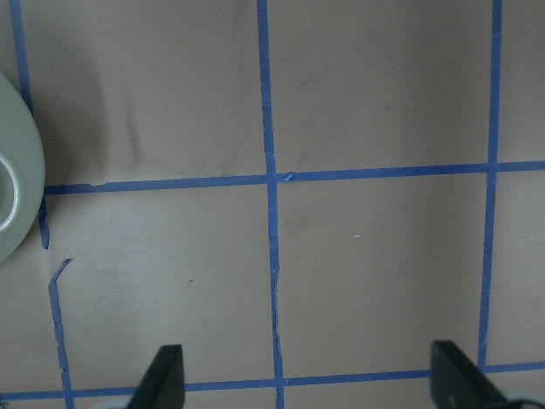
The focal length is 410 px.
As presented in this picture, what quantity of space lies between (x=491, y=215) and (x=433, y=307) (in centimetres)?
12.2

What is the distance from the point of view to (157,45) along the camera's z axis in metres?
0.40

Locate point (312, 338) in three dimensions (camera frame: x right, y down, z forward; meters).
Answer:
(0.046, 0.154, 0.466)

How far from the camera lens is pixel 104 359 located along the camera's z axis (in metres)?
0.46

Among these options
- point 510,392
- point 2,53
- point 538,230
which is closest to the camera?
point 2,53

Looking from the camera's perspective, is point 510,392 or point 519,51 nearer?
point 519,51

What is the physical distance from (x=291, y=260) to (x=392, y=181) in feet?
0.45

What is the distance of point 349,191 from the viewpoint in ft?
1.43

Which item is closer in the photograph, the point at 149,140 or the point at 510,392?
the point at 149,140

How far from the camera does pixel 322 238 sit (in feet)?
1.46

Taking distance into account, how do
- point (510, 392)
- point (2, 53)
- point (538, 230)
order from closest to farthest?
point (2, 53) < point (538, 230) < point (510, 392)

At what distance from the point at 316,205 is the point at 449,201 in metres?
0.14

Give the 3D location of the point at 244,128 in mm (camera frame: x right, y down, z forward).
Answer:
(-28, -79, 421)

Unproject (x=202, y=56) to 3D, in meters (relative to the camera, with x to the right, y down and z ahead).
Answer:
(-0.070, -0.148, 0.407)

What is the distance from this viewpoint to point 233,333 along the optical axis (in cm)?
46.2

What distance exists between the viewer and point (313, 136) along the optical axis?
42.4 cm

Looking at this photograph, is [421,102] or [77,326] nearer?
[421,102]

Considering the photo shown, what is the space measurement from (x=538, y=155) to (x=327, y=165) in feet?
0.75

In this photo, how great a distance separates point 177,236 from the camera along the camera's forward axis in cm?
44.0

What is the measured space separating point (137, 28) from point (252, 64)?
11.8 centimetres

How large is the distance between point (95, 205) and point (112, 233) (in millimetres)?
35

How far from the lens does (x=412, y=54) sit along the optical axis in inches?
16.24

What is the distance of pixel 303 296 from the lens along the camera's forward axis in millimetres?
456
